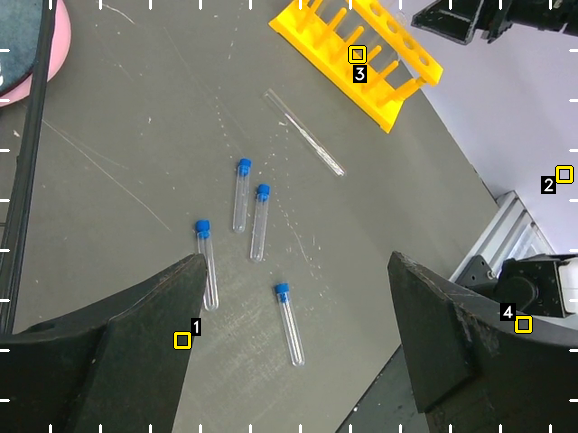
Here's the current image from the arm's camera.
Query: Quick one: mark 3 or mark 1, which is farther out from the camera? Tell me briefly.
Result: The more distant is mark 3.
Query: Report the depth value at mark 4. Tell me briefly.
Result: 7.4cm.
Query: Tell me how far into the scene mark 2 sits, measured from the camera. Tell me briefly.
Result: Roughly 61.5cm.
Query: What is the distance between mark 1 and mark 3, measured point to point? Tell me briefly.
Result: Around 54.3cm.
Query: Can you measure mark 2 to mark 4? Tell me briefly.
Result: My estimate is 69.7cm.
